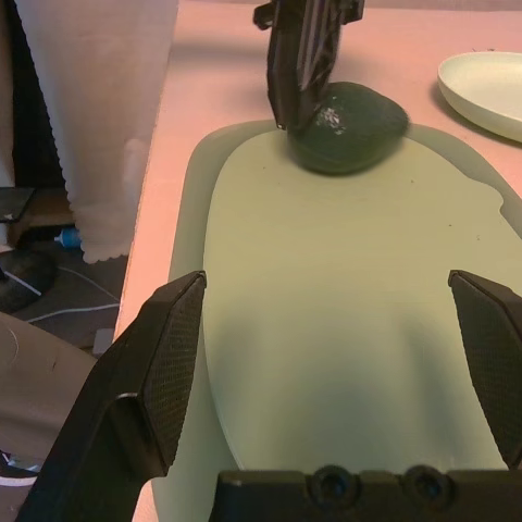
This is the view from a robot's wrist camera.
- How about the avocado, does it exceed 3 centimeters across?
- yes
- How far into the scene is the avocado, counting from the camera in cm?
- 27.8 centimeters
